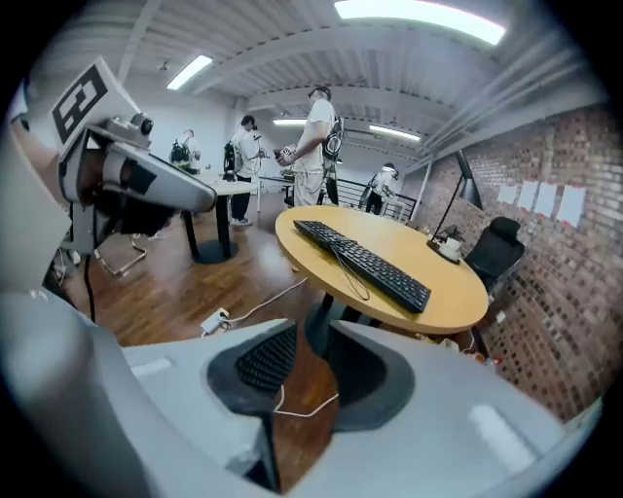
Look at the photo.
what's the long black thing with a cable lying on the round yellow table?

a computer keyboard

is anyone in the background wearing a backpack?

Yes, people in the background are wearing backpacks.

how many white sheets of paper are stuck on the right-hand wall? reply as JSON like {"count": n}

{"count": 4}

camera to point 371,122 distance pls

Depth: 3.49 m.

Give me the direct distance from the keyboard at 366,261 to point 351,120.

Around 5.36 m.

